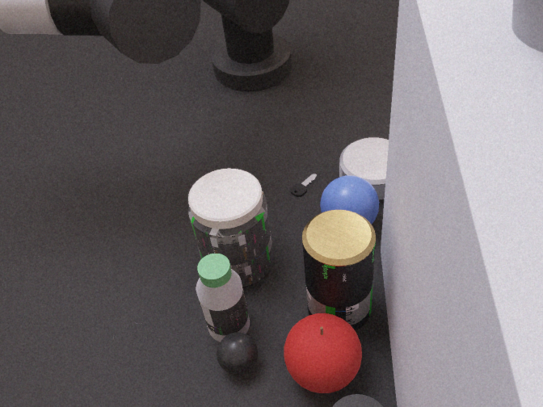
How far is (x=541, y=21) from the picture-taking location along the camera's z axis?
0.297m

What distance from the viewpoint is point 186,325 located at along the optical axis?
61.0cm

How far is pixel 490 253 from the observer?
0.222 metres

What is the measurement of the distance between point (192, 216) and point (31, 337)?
0.220 m

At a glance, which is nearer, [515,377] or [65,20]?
[515,377]

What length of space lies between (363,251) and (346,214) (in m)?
0.046

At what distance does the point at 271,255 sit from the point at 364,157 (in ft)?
0.581

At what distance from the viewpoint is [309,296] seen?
0.569 meters

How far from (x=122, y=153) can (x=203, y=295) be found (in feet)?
1.130

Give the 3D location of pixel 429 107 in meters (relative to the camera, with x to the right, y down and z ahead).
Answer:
(0.089, -0.054, 0.325)

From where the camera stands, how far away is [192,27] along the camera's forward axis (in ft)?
1.870

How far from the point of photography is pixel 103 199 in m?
0.753

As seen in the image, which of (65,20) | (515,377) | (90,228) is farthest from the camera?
(90,228)

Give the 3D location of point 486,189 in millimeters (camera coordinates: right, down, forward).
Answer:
(91, -6, 245)

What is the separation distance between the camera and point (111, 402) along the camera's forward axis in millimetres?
559

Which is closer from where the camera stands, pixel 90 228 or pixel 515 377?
pixel 515 377

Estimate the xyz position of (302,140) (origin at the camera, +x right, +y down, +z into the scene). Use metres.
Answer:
(0.043, -0.087, 0.799)

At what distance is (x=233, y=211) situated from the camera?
562 mm

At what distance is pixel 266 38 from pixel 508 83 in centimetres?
60.9

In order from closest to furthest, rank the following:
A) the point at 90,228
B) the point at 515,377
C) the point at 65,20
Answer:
1. the point at 515,377
2. the point at 65,20
3. the point at 90,228

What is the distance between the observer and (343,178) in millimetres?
649

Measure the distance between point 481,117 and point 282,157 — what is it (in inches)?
20.06
